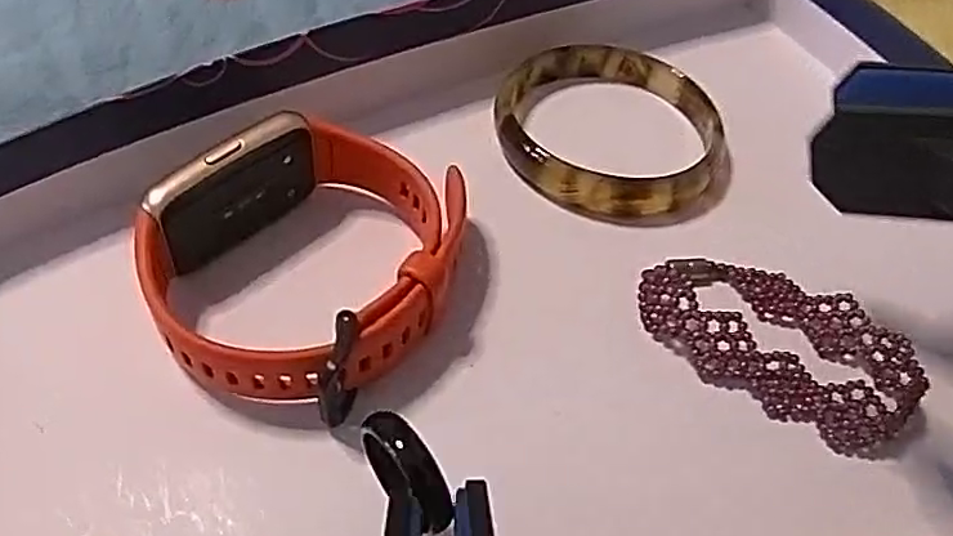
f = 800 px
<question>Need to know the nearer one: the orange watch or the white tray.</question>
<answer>the white tray</answer>
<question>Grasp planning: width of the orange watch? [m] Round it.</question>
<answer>approx. 0.07 metres</answer>
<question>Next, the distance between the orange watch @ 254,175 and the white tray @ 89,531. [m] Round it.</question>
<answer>approx. 0.08 metres</answer>
